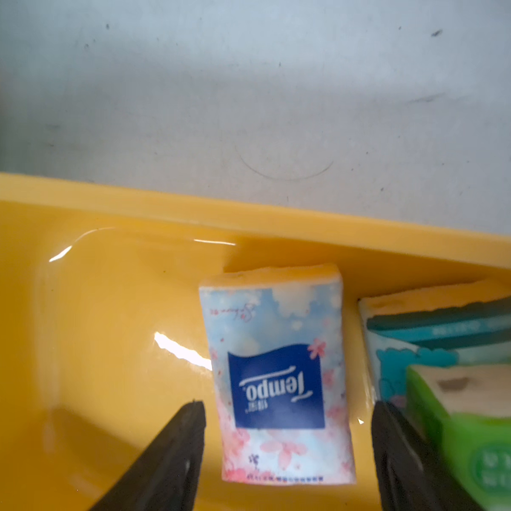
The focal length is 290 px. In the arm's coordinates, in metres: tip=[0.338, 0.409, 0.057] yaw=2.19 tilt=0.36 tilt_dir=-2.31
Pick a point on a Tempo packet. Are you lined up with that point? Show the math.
Tempo packet: pixel (276, 375)
Going straight down, the gripper lands at: (291, 416)
Offset right in the picture ≈ -0.005 m
Offset up in the picture ≈ 0.013 m
Picture right, in the arm's axes = (cos(yaw), sin(yaw)) = (cos(2.19), sin(2.19)) = (-0.580, 0.814)
Picture up, in the arm's axes = (-sin(yaw), cos(yaw)) = (-0.814, -0.580)
Move = offset right * picture right + offset up * picture up = -0.005 * (-0.580, 0.814) + 0.013 * (-0.814, -0.580) = (-0.008, -0.012) m
Goal = tip + move = (0.338, 0.409) + (-0.008, -0.012) = (0.330, 0.397) m
Distance to move = sqrt((-0.008)^2 + (-0.012)^2) = 0.014 m
Lined up (within 0.02 m)? 0.014 < 0.02, so yes
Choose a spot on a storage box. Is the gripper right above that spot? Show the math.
Storage box: pixel (24, 308)
Going straight down, the gripper lands at: (291, 416)
Offset right in the picture ≈ -0.125 m
Offset up in the picture ≈ 0.023 m
Picture right, in the arm's axes = (cos(yaw), sin(yaw)) = (cos(2.19), sin(2.19)) = (-0.580, 0.814)
Picture up, in the arm's axes = (-sin(yaw), cos(yaw)) = (-0.814, -0.580)
Move = offset right * picture right + offset up * picture up = -0.125 * (-0.580, 0.814) + 0.023 * (-0.814, -0.580) = (0.054, -0.115) m
Goal = tip + move = (0.338, 0.409) + (0.054, -0.115) = (0.392, 0.294) m
Distance to move = sqrt(0.054^2 + (-0.115)^2) = 0.127 m
Lined up (within 0.02 m)? 0.127 >= 0.02, so no
